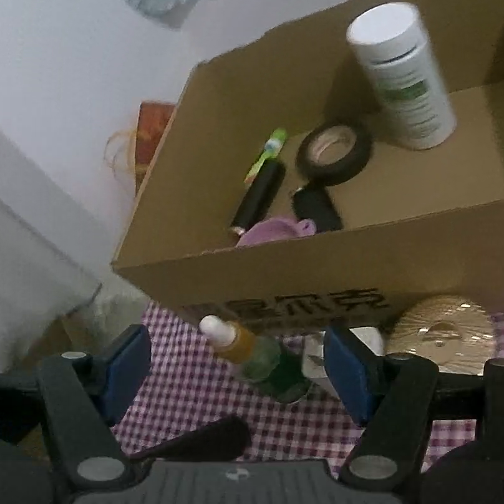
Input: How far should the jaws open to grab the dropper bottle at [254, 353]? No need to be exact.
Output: It's about 3 cm across.
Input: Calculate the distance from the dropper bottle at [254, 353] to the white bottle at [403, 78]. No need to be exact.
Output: Somewhere around 19 cm.
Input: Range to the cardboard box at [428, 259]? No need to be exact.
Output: 20 cm.
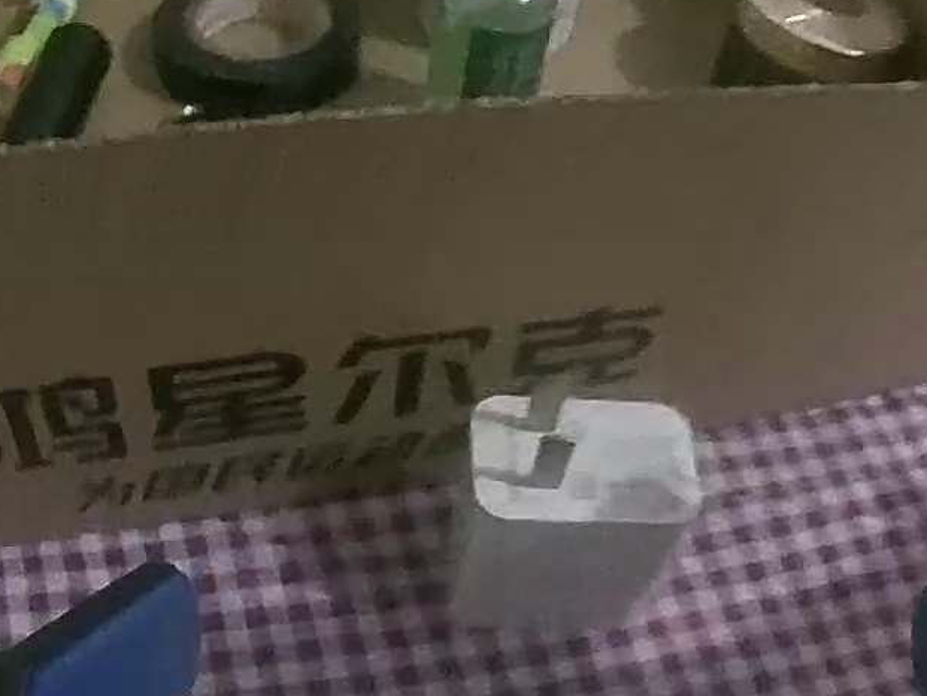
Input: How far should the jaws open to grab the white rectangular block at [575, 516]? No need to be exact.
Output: It's about 4 cm across.
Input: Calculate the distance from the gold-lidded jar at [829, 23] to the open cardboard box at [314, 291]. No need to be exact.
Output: Somewhere around 20 cm.
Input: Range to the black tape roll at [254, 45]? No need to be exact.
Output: 31 cm.
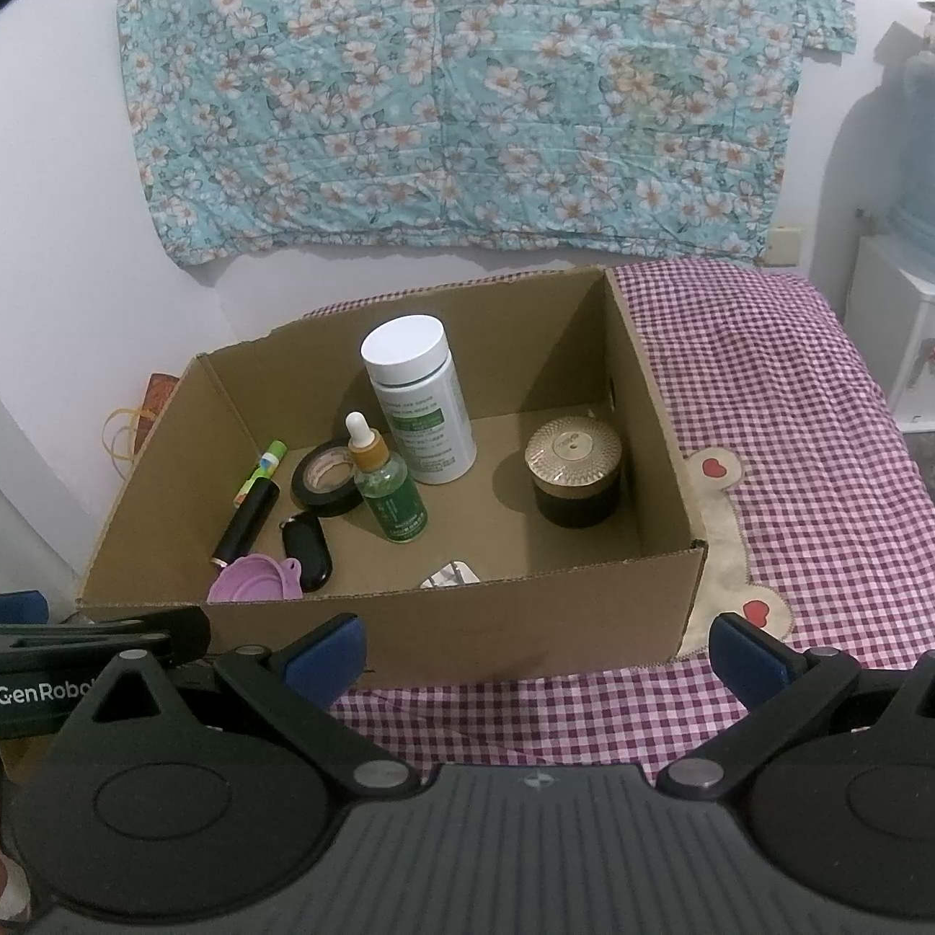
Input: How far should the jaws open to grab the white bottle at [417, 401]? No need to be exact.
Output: It's about 5 cm across.
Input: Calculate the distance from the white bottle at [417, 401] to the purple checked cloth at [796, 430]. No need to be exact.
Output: Somewhere around 25 cm.
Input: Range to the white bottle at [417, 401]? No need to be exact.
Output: 29 cm.
